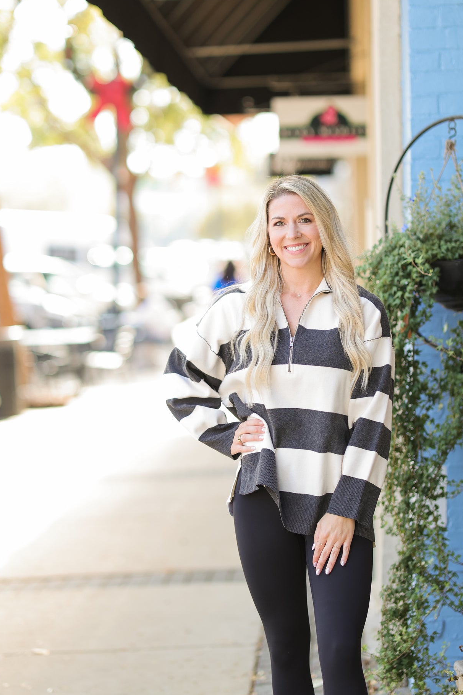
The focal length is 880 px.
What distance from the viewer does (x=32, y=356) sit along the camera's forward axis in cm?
1299

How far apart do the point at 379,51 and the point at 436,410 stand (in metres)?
1.47

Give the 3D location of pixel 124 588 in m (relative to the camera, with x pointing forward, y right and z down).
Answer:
(5.05, -0.61, 1.37)

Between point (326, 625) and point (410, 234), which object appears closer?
point (326, 625)

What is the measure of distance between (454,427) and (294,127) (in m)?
5.71

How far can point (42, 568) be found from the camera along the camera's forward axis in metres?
5.47

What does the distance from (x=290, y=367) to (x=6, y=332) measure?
9185 millimetres

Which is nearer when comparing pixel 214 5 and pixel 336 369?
pixel 336 369

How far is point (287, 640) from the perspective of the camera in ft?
8.33

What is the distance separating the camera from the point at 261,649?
4186 millimetres

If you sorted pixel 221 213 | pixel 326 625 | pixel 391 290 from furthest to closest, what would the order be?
pixel 221 213
pixel 391 290
pixel 326 625

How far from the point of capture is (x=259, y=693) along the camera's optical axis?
12.2 feet

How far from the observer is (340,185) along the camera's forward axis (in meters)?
21.3

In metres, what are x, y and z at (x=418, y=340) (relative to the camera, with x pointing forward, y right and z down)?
(3.36, 0.71, -0.03)

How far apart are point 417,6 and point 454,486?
1819mm

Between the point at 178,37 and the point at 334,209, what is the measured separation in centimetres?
553

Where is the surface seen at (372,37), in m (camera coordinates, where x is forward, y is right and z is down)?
(4.64, 0.75, -1.65)

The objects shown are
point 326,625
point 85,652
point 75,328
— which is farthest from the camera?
point 75,328

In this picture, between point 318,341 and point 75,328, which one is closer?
point 318,341

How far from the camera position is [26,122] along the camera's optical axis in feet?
54.5

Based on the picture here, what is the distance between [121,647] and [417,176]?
2.57 meters

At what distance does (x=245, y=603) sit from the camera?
4759 millimetres

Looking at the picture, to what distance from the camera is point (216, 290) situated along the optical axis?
9.38 ft
